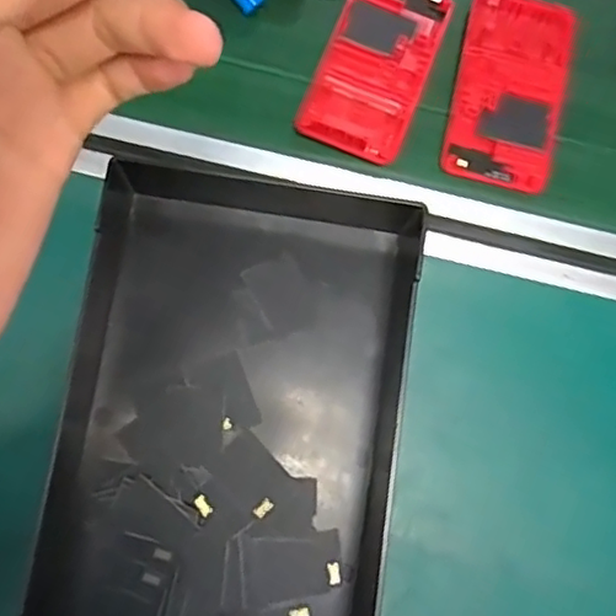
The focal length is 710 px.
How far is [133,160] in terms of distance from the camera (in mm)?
352

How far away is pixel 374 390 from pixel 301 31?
228mm

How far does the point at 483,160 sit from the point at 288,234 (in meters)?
0.12

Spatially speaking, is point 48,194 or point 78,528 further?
point 78,528

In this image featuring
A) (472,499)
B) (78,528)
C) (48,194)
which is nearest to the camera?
(48,194)

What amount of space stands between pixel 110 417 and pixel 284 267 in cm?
12.2

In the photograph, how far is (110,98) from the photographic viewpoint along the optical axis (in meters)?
0.22

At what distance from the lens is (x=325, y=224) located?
1.305 feet

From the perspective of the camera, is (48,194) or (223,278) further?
(223,278)

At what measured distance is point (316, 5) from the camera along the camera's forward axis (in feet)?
1.43

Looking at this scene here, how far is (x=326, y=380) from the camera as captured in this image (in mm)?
385

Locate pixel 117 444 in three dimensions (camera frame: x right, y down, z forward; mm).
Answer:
(-99, 70, 366)

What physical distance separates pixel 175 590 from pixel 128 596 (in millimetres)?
23

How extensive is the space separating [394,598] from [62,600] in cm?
16.9

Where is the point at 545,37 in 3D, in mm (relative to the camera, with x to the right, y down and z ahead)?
(143, -165, 429)

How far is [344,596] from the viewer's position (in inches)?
14.55

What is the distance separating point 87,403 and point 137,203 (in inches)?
4.43

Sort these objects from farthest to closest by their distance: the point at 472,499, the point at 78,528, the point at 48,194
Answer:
the point at 472,499, the point at 78,528, the point at 48,194

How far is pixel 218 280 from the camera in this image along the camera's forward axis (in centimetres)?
38.6

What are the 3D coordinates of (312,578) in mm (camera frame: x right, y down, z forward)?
(2, 136, 369)

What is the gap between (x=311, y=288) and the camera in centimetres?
38.9

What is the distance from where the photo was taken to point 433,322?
401 mm

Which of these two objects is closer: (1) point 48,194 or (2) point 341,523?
(1) point 48,194
